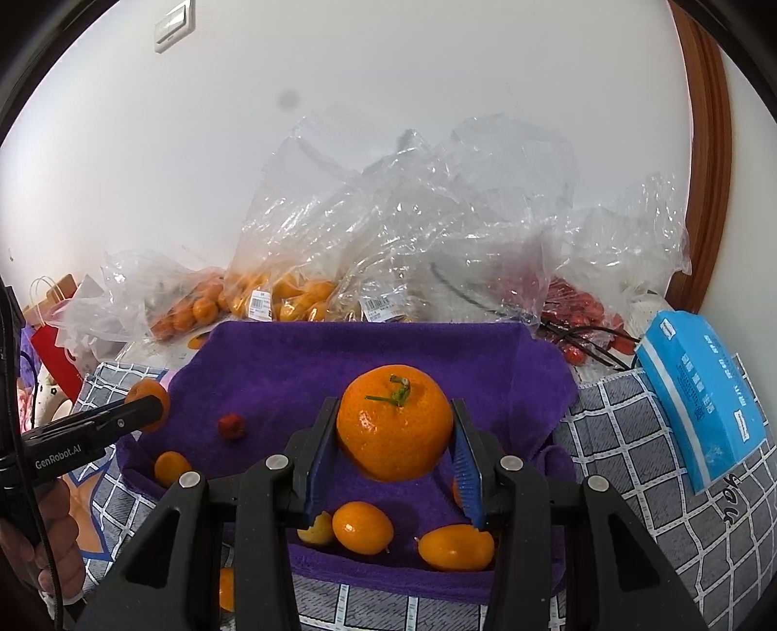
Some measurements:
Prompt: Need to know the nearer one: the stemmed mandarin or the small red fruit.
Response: stemmed mandarin

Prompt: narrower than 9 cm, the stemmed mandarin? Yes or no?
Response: yes

